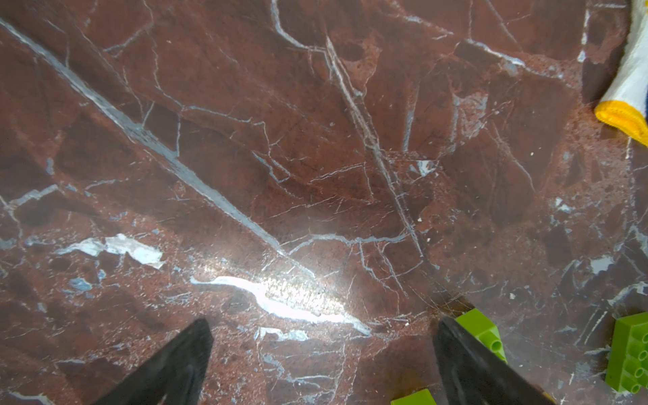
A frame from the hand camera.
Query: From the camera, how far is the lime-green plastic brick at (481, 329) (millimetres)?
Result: 159 millimetres.
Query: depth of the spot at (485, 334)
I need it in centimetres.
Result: 15.6 centimetres.
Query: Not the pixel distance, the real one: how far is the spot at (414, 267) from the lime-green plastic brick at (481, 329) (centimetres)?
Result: 6.0 centimetres.
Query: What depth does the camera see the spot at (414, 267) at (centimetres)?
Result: 16.1 centimetres.
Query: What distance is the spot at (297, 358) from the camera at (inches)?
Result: 6.4 inches.
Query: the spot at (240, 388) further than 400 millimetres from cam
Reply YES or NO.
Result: NO.
